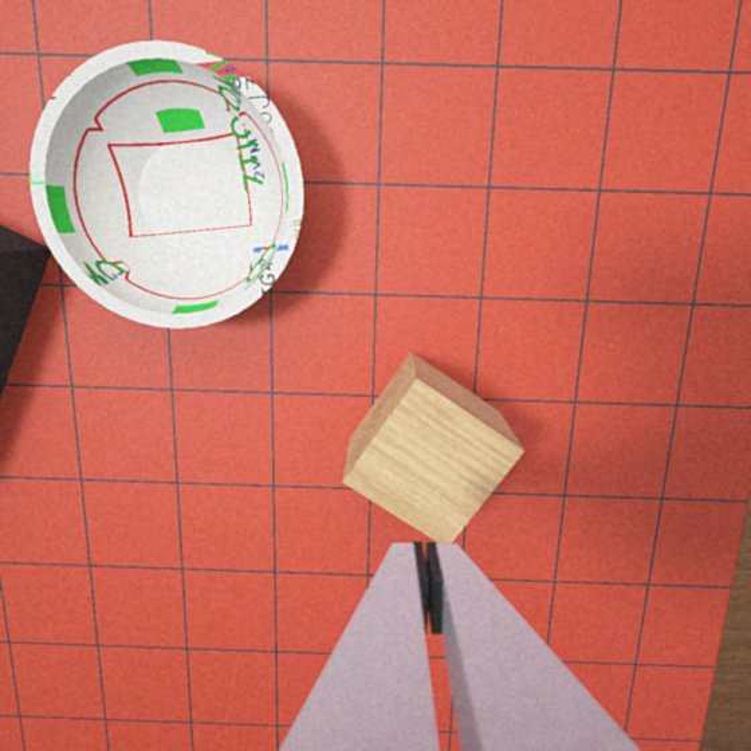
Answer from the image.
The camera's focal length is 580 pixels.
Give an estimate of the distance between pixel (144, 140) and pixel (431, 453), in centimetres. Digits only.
14.4

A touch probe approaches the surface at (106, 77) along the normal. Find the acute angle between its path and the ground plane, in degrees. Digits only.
15

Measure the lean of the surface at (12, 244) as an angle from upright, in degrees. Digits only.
0

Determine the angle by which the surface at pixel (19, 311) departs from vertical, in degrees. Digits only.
0

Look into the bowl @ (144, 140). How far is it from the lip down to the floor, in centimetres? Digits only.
2.6

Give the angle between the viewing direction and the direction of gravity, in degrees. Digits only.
14

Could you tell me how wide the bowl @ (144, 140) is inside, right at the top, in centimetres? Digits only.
7.7

